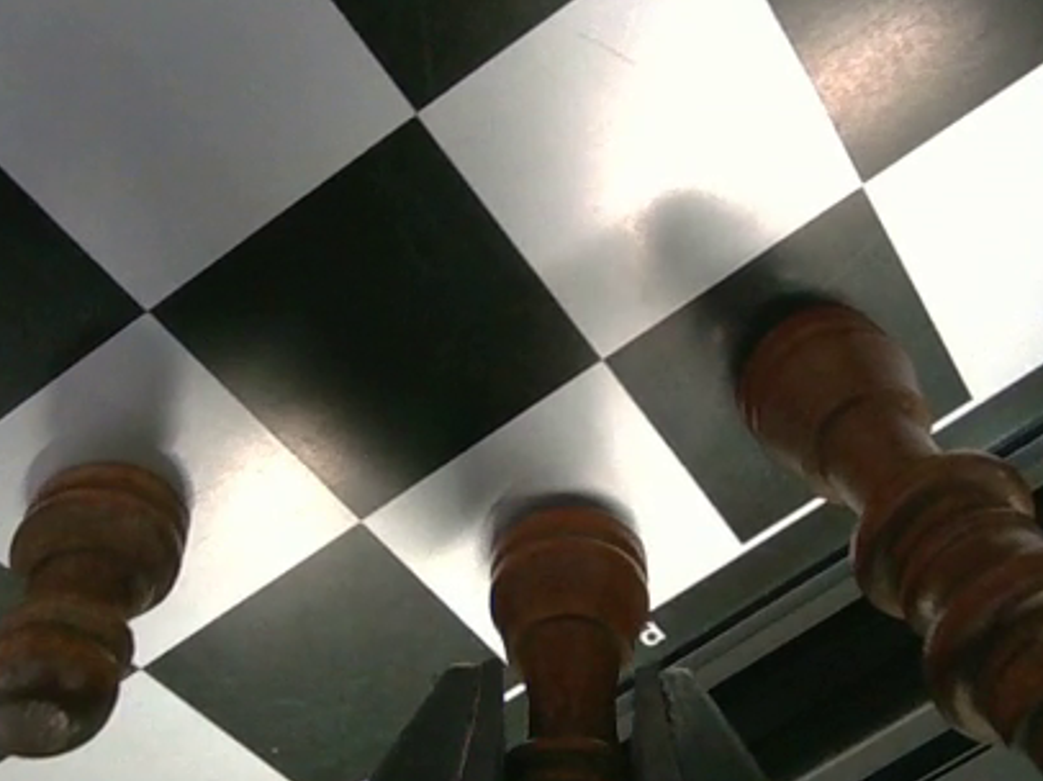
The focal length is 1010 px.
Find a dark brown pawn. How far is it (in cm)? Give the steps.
Position in the image: (96, 548)
Edge pixels: (1, 749), (139, 467)
Size in the image = √((139 − 1)² + (749 − 467)²) = 314 px
True size ≈ 2.9 cm
Distance = focal length × true size ÷ size in the image = 1010 × 2.9 ÷ 314 = 9.3 cm
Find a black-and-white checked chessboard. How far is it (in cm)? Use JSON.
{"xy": [348, 132], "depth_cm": 9.0}
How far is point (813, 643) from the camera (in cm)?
17.6
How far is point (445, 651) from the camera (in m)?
0.119
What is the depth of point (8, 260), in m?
0.090
